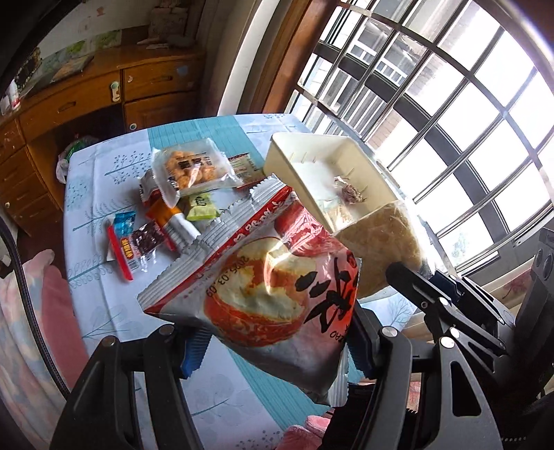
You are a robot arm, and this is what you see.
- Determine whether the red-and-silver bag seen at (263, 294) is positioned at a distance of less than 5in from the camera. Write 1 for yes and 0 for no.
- 1
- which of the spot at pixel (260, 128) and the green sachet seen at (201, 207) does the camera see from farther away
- The spot at pixel (260, 128) sits farther back.
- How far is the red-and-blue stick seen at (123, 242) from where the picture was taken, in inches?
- The depth is 9.7in.
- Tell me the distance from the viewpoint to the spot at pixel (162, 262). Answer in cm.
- Estimated at 27.8cm.
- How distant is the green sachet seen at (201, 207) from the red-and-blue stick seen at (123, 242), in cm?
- That's roughly 12.9cm.
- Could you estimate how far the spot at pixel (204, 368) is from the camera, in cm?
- About 23.0cm.
